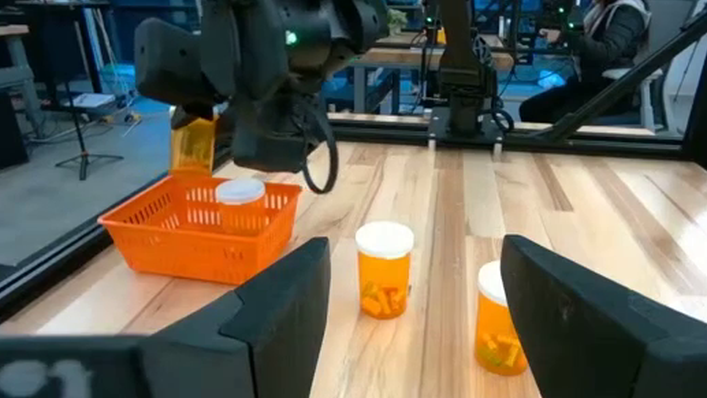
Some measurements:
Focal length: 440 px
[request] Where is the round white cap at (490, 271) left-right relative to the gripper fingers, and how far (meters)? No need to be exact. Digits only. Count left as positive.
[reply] -0.06
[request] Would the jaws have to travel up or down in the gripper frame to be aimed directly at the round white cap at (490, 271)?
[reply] down
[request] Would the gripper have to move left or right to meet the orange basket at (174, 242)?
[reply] left
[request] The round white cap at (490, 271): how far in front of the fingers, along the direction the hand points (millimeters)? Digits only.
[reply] 160
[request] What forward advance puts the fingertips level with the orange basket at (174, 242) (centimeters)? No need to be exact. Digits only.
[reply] 23
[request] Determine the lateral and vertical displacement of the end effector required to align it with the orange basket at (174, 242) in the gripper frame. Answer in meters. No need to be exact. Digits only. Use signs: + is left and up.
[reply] (0.18, -0.12)
